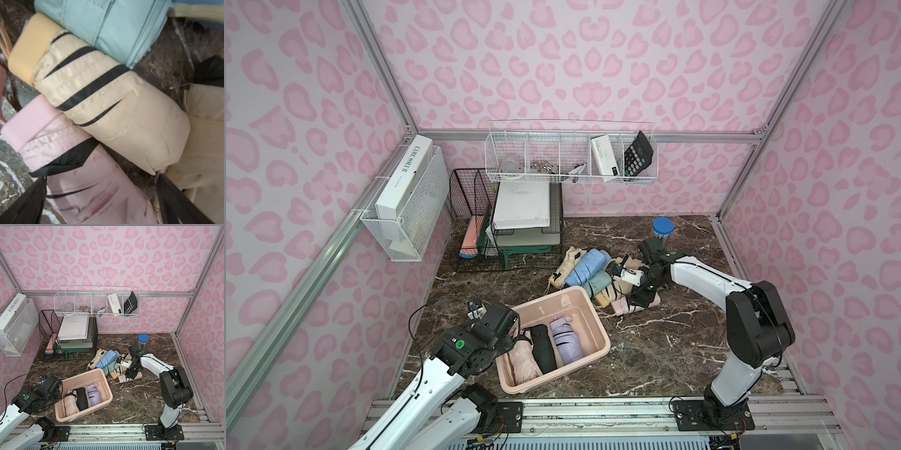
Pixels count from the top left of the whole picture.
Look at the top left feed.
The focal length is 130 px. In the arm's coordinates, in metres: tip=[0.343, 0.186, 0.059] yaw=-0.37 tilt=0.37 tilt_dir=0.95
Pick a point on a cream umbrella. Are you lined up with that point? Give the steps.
Cream umbrella: at (111, 100)
Going straight down, the gripper lands at: (100, 177)
Offset right in the picture ≈ 0.007 m
Offset up in the picture ≈ 0.059 m
Picture right, in the arm's axes = (cos(yaw), sin(yaw)) = (cos(-0.37), sin(-0.37)) = (0.932, -0.362)
Picture up, in the arm's axes = (-sin(yaw), cos(yaw)) = (0.362, 0.932)
Move = offset right * picture right + offset up * picture up = 0.007 * (0.932, -0.362) + 0.059 * (0.362, 0.932) = (0.028, 0.052) m
Target = tip + move = (0.343, 0.186) + (0.028, 0.052) = (0.371, 0.238) m
Length of the move = sqrt(0.028^2 + 0.052^2) = 0.059 m
Lined up (within 0.02 m)? 0.059 >= 0.02, so no
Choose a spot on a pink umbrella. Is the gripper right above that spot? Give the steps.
Pink umbrella: at (57, 147)
Going straight down, the gripper lands at: (100, 177)
Offset right in the picture ≈ -0.036 m
Offset up in the picture ≈ 0.023 m
Picture right, in the arm's axes = (cos(yaw), sin(yaw)) = (cos(-0.37), sin(-0.37)) = (0.932, -0.362)
Picture up, in the arm's axes = (-sin(yaw), cos(yaw)) = (0.362, 0.932)
Move = offset right * picture right + offset up * picture up = -0.036 * (0.932, -0.362) + 0.023 * (0.362, 0.932) = (-0.025, 0.034) m
Target = tip + move = (0.343, 0.186) + (-0.025, 0.034) = (0.318, 0.220) m
Length of the move = sqrt((-0.025)^2 + 0.034^2) = 0.042 m
Lined up (within 0.02 m)? 0.042 >= 0.02, so no
